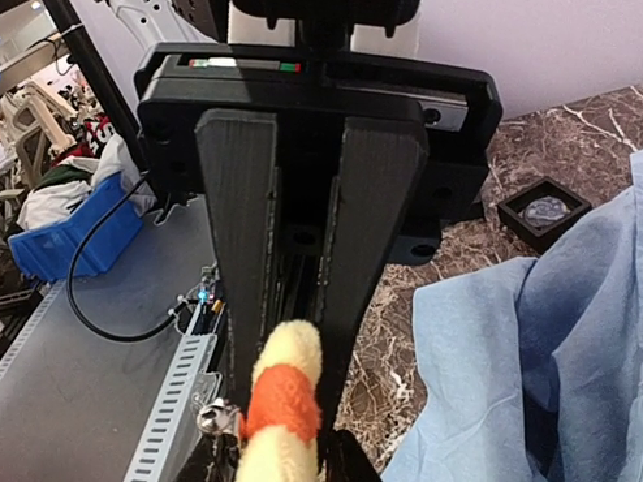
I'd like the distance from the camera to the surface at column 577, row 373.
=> Around 18.7 centimeters
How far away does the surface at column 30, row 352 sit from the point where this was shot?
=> Around 54.9 centimeters
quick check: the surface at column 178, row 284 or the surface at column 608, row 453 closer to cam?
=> The surface at column 608, row 453
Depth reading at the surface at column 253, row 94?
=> Around 10.0 centimeters
